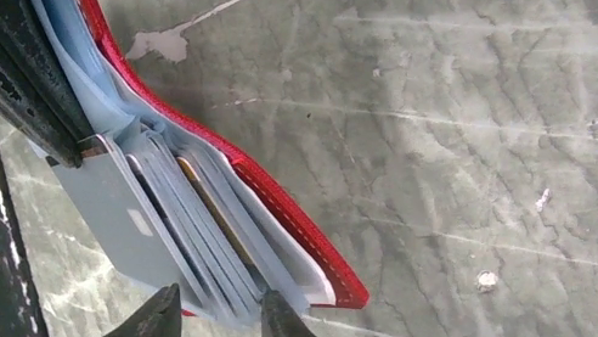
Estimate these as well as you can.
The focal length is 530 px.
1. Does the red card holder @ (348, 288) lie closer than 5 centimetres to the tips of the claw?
Yes.
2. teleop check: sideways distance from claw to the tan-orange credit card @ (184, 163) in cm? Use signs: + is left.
+0.8
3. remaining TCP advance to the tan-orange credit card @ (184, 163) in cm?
1.9
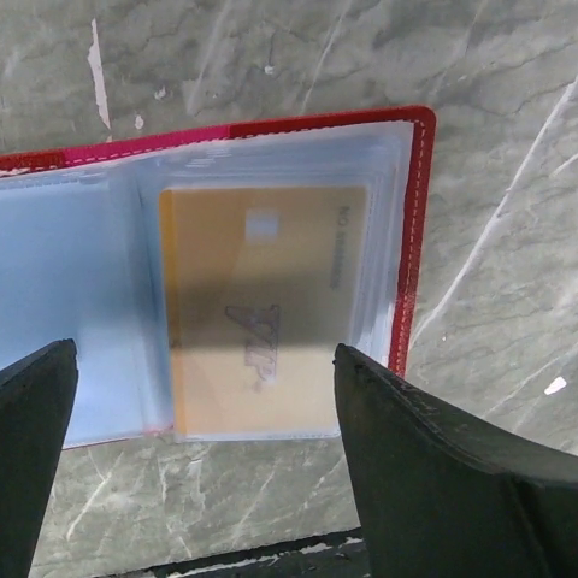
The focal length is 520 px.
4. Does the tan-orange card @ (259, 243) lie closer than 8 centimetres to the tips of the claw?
Yes.
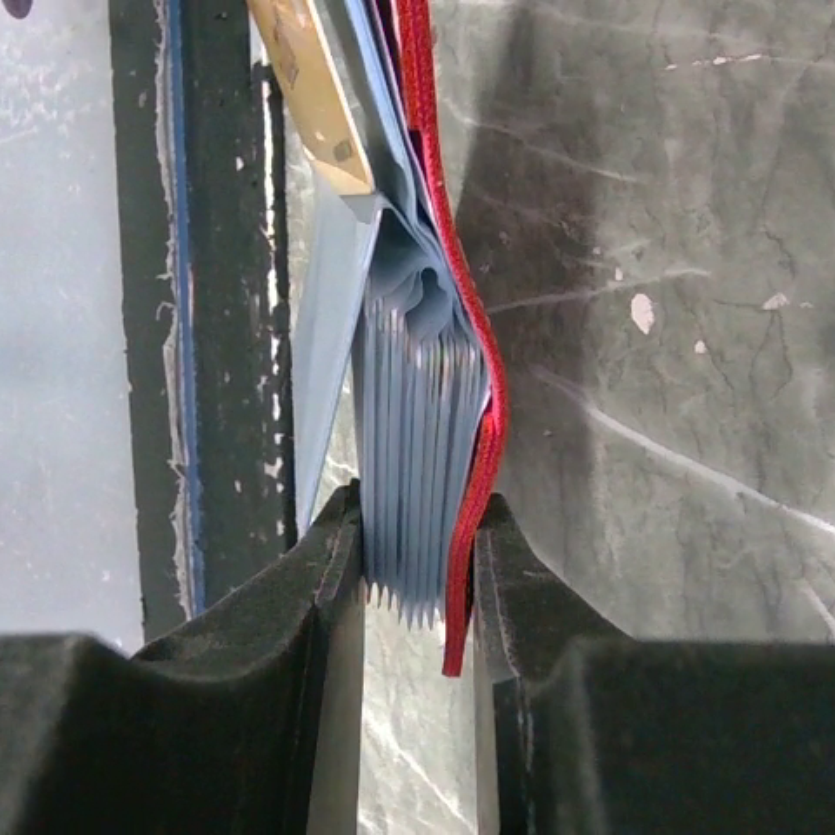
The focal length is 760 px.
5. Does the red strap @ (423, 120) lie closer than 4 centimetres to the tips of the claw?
No.
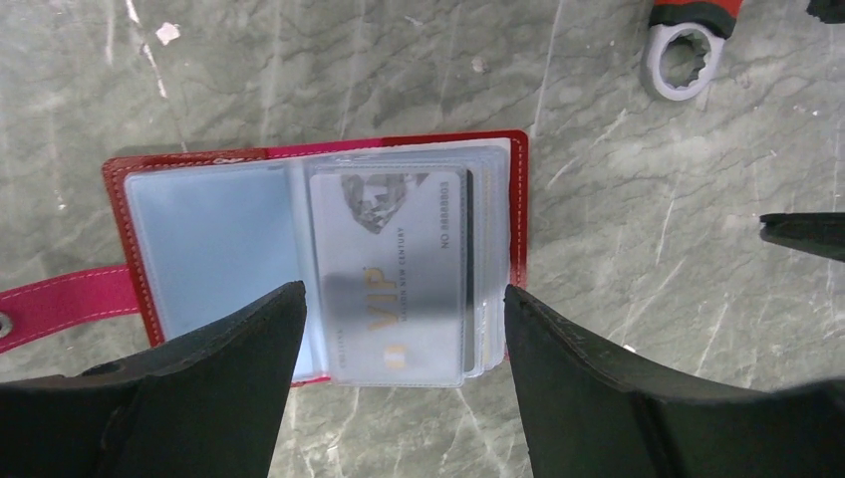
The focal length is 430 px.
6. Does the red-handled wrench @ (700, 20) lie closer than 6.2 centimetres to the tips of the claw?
No.
